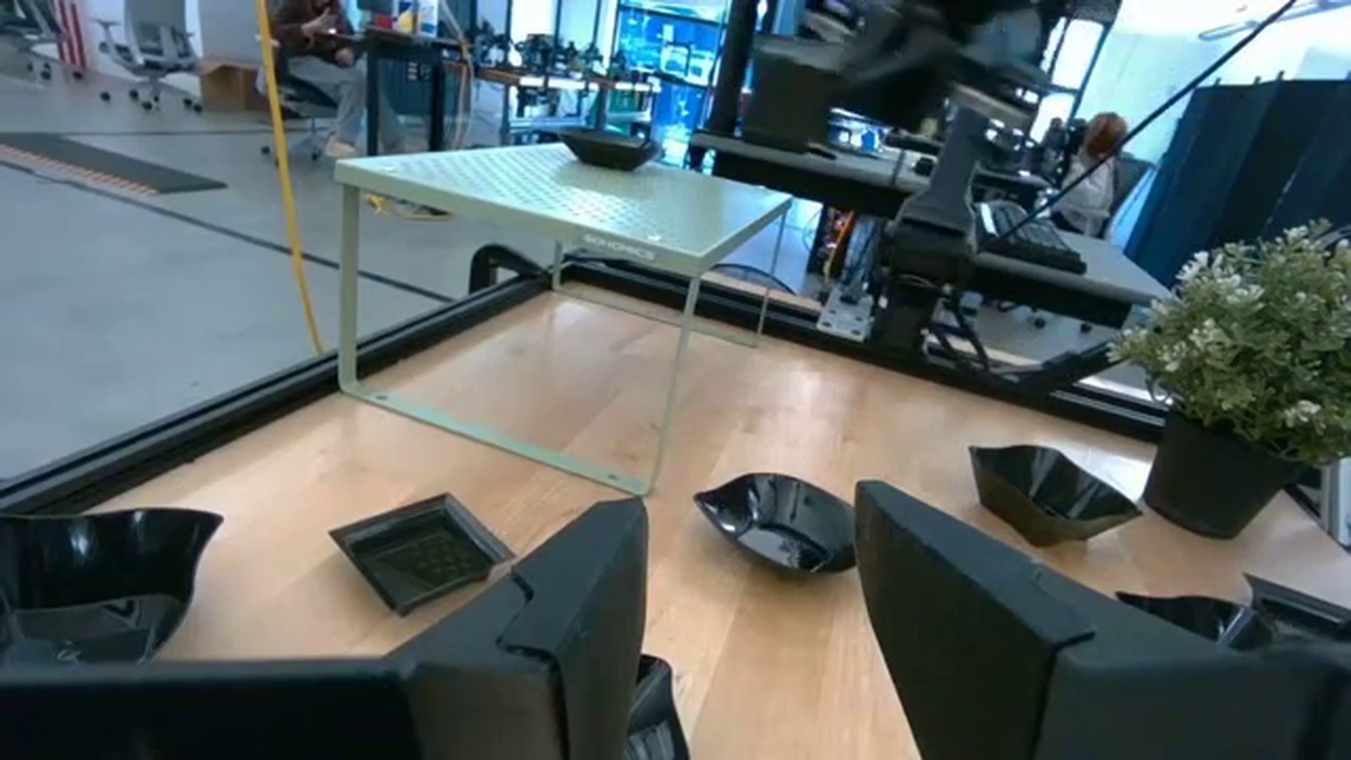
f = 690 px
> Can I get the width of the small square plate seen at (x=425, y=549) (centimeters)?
The small square plate seen at (x=425, y=549): about 6cm.
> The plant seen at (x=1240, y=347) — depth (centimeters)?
Roughly 42cm from the viewpoint.
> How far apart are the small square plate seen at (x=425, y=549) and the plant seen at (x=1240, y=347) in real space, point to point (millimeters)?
About 494mm.
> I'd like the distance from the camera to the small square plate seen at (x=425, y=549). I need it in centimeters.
Close to 33cm.
